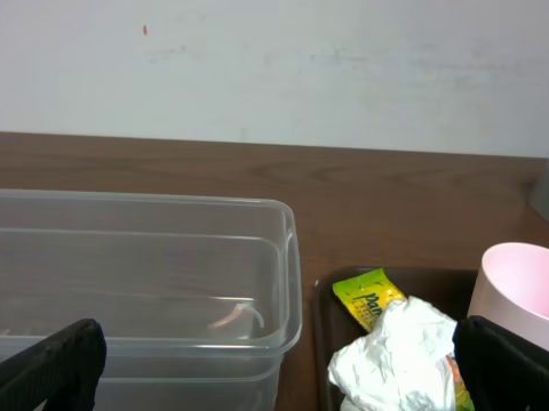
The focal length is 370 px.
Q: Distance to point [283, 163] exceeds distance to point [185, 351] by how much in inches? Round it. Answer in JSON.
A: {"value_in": 15}
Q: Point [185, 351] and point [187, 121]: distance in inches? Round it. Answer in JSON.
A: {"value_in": 19}
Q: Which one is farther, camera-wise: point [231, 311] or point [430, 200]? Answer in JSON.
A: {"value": "point [430, 200]"}
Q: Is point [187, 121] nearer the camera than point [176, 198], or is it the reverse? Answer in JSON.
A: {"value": "point [176, 198]"}
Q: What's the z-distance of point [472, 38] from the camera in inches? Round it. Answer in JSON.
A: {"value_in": 20}
